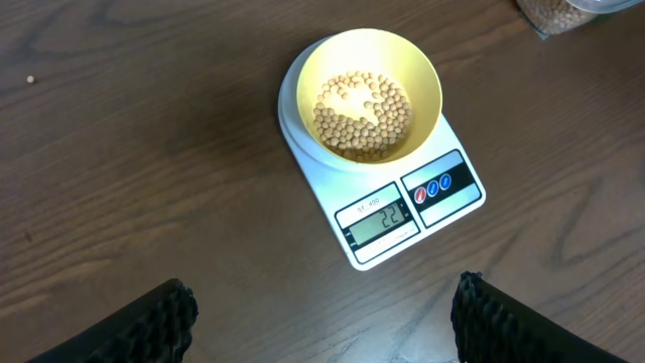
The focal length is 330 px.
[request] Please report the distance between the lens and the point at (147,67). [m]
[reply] ~0.353 m.
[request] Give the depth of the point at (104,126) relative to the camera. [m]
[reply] ~0.338 m.
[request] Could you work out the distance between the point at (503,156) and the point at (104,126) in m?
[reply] ~0.422 m.
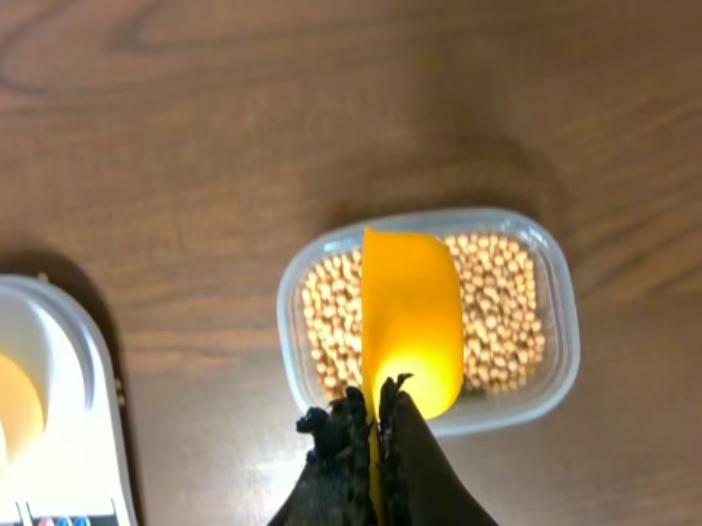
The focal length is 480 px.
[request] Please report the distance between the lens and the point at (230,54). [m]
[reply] ~0.339 m.
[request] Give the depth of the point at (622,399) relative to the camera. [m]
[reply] ~0.318 m.
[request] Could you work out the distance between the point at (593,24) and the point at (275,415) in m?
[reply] ~0.348 m.
